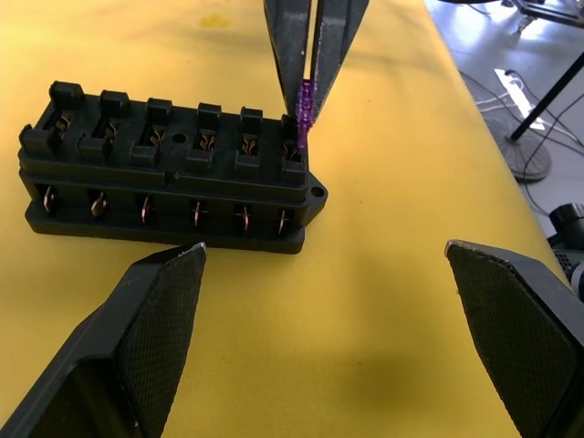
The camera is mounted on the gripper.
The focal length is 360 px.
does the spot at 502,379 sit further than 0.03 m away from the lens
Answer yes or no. Yes.
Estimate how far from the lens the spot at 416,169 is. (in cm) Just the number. 16.9
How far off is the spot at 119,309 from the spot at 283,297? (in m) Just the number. 0.064
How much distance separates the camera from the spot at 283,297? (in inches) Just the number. 4.7
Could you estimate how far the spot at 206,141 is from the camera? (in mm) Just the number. 124
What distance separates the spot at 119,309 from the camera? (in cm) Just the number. 6.2
